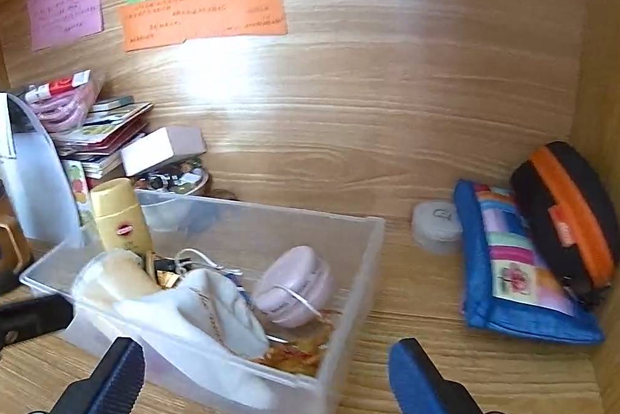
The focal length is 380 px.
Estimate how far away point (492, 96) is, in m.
0.32
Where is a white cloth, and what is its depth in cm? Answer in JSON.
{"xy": [208, 313], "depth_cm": 23.6}
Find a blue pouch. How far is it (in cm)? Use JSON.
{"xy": [517, 270], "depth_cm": 24.5}
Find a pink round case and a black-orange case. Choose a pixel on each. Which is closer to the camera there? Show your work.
Pink round case: pixel (294, 285), depth: about 26.4 cm
Black-orange case: pixel (572, 214), depth: about 21.5 cm
Depths: 21.5 < 26.4
Closer: black-orange case
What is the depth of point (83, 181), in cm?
40.1
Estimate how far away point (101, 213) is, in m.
0.32
